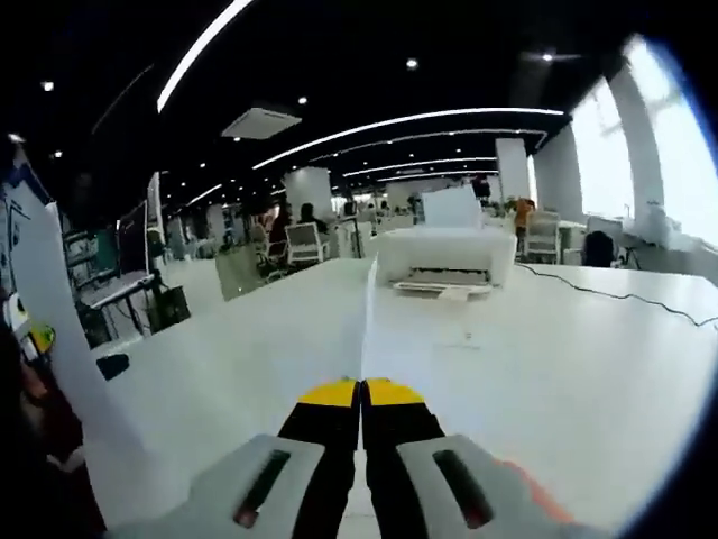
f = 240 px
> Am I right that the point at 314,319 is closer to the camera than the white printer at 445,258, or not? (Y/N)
Y.
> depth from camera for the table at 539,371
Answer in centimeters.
25.0 cm.
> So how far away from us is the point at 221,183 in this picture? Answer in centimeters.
458.6 cm.
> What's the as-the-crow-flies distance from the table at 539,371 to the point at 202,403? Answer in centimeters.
49.9 cm.
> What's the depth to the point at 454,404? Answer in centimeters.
24.0 cm.
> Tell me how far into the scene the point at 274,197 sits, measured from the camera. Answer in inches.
206.8 in.
